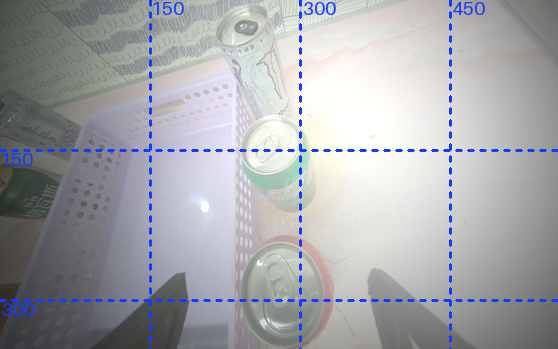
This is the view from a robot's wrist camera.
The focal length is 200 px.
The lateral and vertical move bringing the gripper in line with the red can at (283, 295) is 0.4 cm to the right and 3.2 cm down.
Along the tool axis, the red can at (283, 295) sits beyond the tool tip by 1.5 cm.
